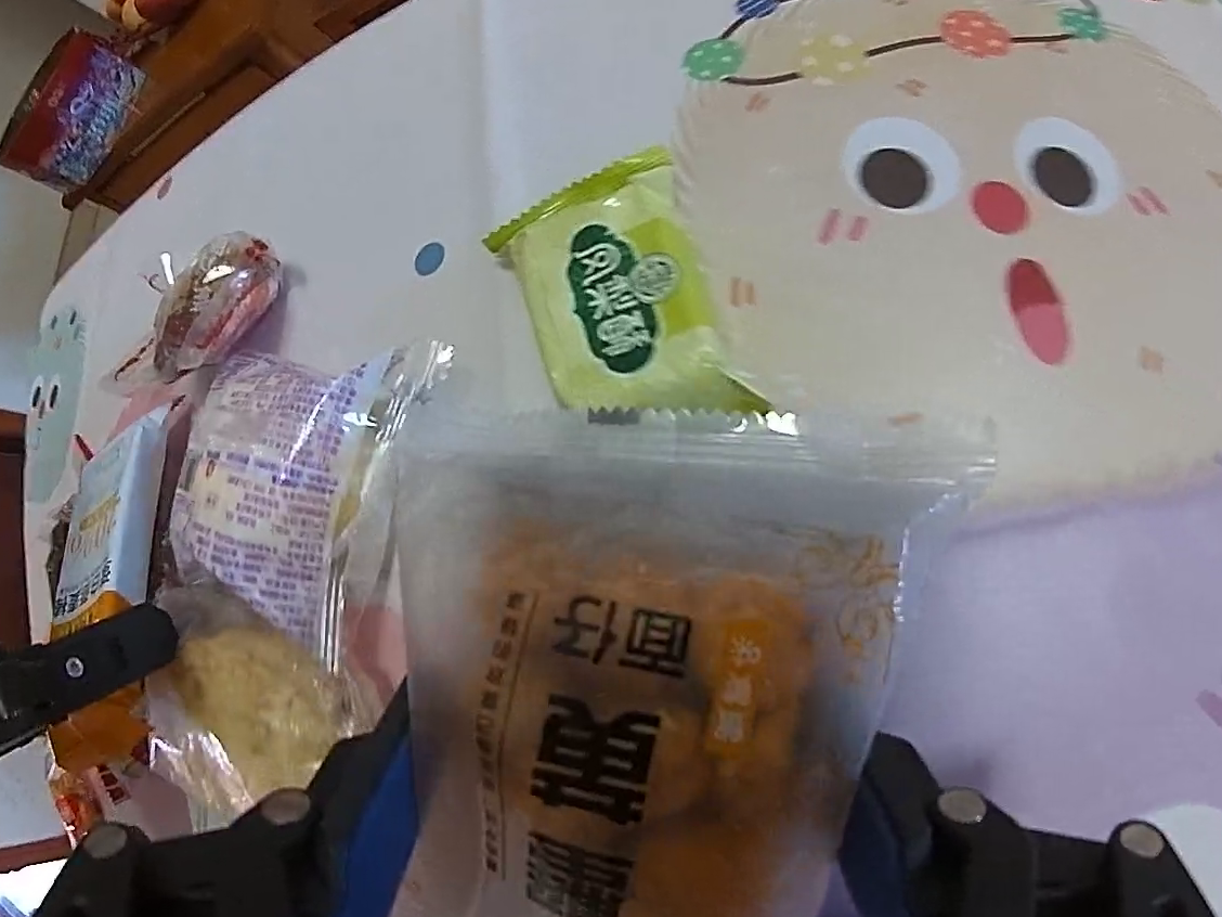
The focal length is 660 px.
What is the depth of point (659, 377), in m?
0.134
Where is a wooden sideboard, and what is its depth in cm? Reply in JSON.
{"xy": [278, 7], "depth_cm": 59.8}
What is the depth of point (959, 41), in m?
0.130
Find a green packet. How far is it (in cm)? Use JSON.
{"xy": [621, 310], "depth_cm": 13.7}
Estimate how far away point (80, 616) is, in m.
0.153
